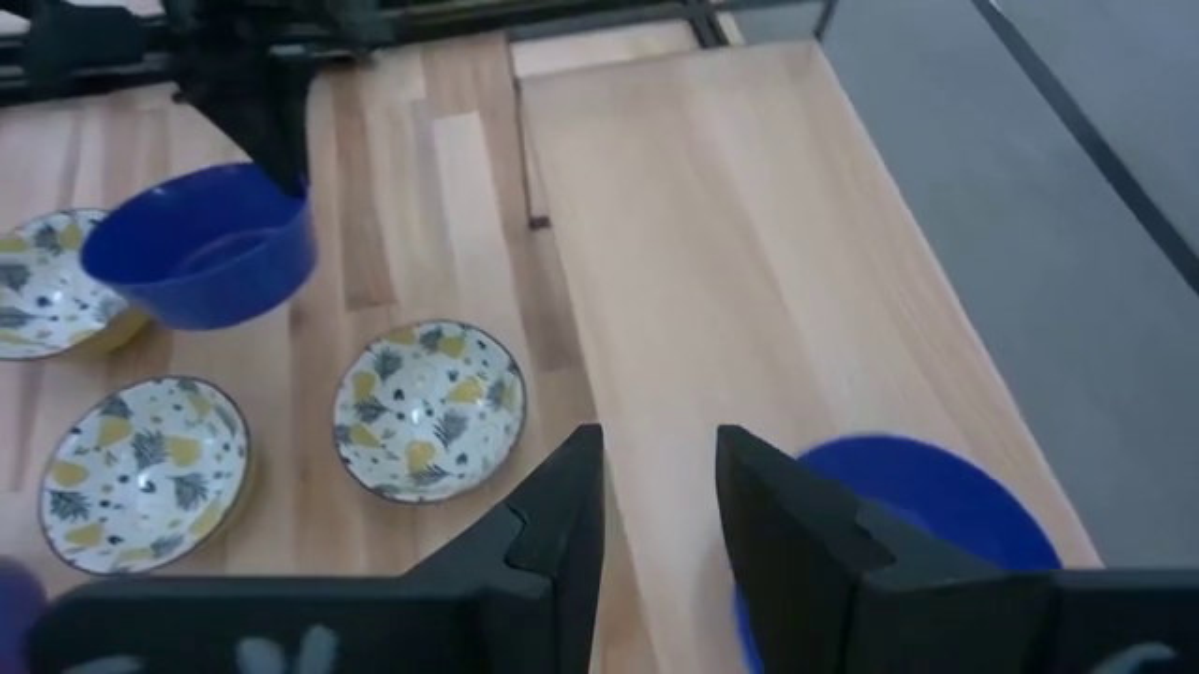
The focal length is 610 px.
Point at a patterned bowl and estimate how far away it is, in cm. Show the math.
Location: (147, 467)
Edge pixels: (105, 399), (183, 554)
Size in pixels = √((183 - 105)² + (554 - 399)²) = 174 px
Physical size ≈ 11.1 cm
Distance from the camera = focal length · physical size / size in pixels = 610 · 11.1 / 174 = 38.9 cm
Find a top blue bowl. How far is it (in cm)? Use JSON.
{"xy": [201, 249], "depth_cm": 37.6}
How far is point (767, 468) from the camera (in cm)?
8.6
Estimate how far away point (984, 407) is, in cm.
28.6
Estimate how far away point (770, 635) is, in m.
0.08
